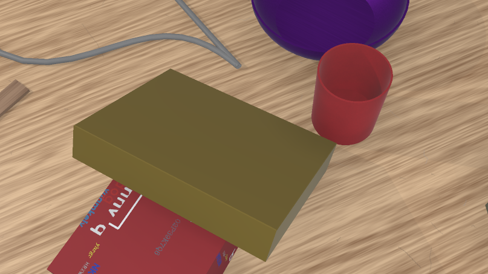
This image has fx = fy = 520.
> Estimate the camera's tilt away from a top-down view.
30 deg.
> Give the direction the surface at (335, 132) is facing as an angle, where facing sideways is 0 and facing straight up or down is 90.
1 deg.
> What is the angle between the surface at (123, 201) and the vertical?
90 deg.
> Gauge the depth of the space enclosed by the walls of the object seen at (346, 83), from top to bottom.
5.2 cm.
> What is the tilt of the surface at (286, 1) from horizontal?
1 deg.
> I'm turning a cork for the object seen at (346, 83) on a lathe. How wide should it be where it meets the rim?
4.7 cm.
